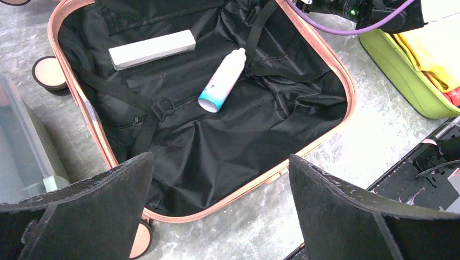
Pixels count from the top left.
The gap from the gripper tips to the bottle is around 291 mm.
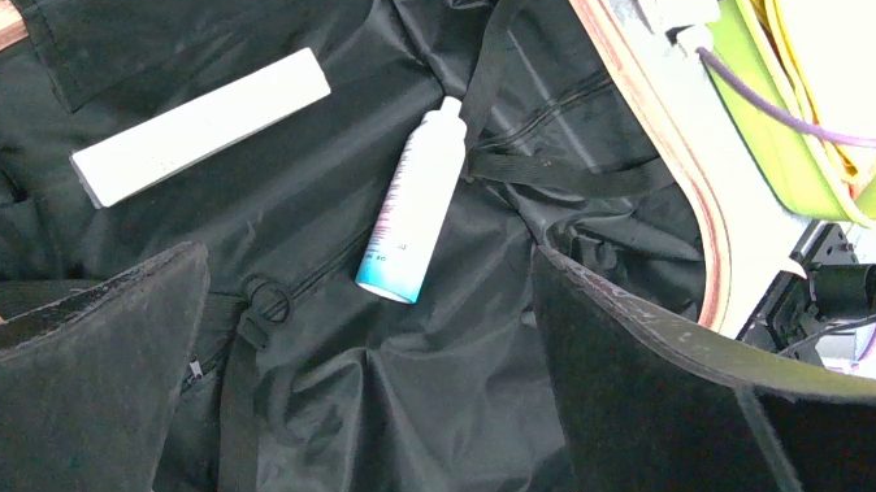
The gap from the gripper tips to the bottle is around 256 mm.
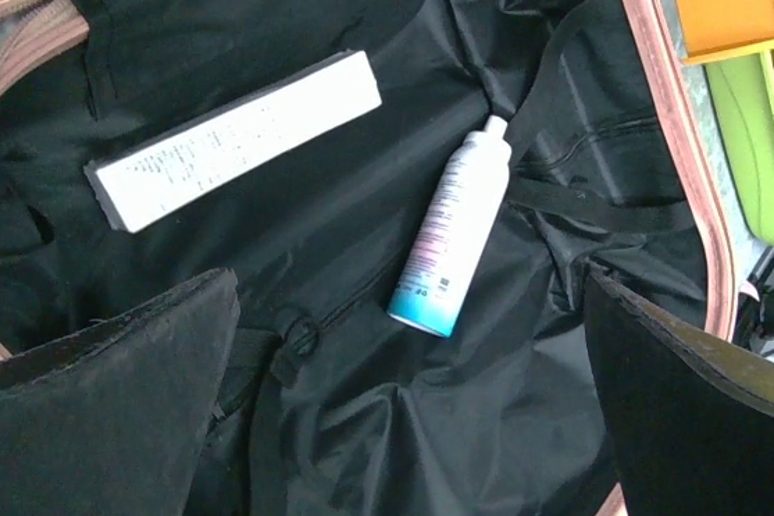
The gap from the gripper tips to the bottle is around 254 mm.
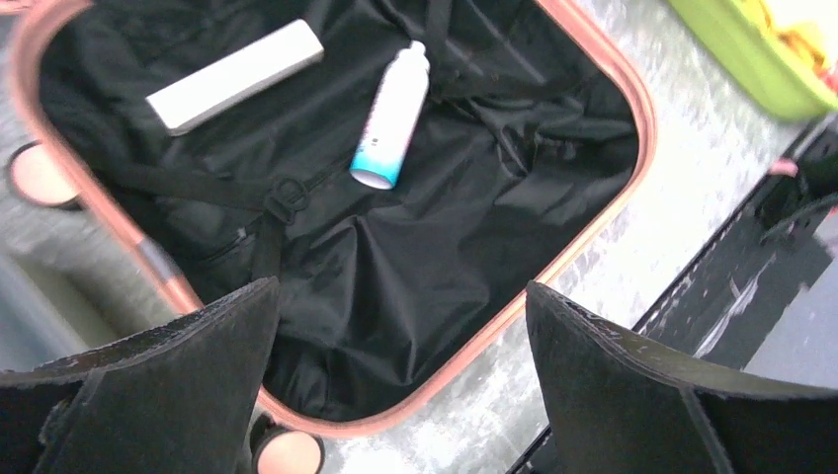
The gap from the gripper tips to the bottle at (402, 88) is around 317 mm.
